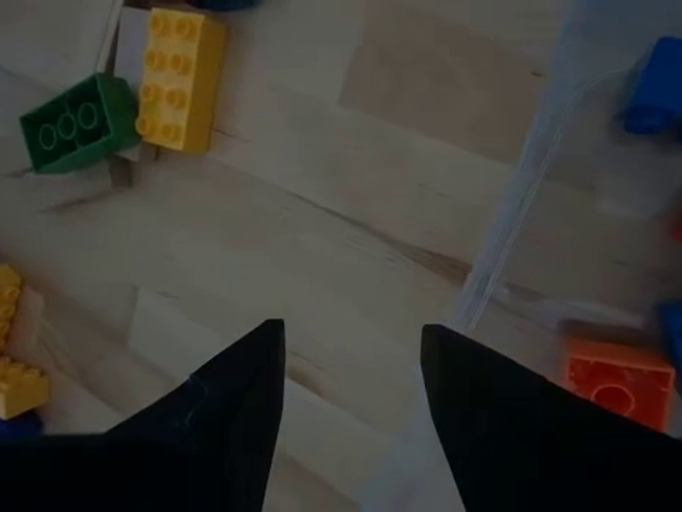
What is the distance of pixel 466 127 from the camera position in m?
0.195

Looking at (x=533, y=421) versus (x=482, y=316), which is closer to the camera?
(x=533, y=421)

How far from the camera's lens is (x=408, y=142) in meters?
0.204

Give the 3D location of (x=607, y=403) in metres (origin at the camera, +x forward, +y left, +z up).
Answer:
(0.166, -0.093, -0.052)

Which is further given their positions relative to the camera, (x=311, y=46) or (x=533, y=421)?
(x=311, y=46)

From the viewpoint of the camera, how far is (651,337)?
0.182 meters

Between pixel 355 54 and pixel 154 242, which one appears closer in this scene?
pixel 355 54

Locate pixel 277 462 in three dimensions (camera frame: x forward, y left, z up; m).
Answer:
(0.255, 0.036, -0.116)

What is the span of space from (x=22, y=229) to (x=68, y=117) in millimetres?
123

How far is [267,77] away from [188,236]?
0.097 metres

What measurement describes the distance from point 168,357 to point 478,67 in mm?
228

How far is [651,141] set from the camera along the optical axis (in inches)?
6.81

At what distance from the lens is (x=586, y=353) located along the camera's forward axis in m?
0.169

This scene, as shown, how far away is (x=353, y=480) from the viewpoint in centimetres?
23.9

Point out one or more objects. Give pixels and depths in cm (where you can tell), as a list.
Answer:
- small orange studded brick [620, 383]: 16.3 cm
- green studded brick [77, 127]: 22.6 cm
- clear plastic bin [510, 214]
- yellow studded brick [182, 78]: 21.9 cm

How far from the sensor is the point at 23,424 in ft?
1.040

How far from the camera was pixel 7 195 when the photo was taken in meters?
0.307

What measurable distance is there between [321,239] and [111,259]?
0.474 ft
